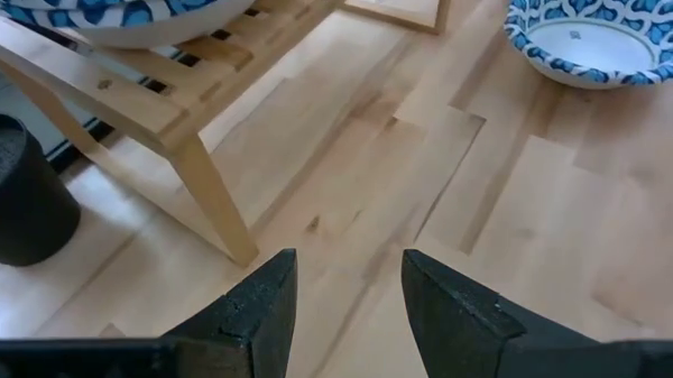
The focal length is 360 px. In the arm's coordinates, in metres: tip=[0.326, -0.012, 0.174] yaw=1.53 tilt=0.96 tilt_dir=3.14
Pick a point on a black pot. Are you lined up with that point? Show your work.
Black pot: pixel (16, 204)
Where the gripper would land if it went straight down: (345, 374)
Gap right in the image ≈ -0.255 m
Gap up in the image ≈ 0.111 m
Image right, in the arm's axes = (cos(yaw), sin(yaw)) = (cos(1.53), sin(1.53)) = (0.041, 0.999)
Image up, in the arm's axes = (-sin(yaw), cos(yaw)) = (-0.999, 0.041)
Move = gap right * image right + gap up * image up = -0.255 * (0.041, 0.999) + 0.111 * (-0.999, 0.041) = (-0.121, -0.250) m
New position = tip + move = (0.326, -0.012) + (-0.121, -0.250) = (0.205, -0.262) m
Distance to move = sqrt((-0.121)^2 + (-0.250)^2) = 0.278 m
Lined up (within 0.02 m)? 0.278 >= 0.02, so no
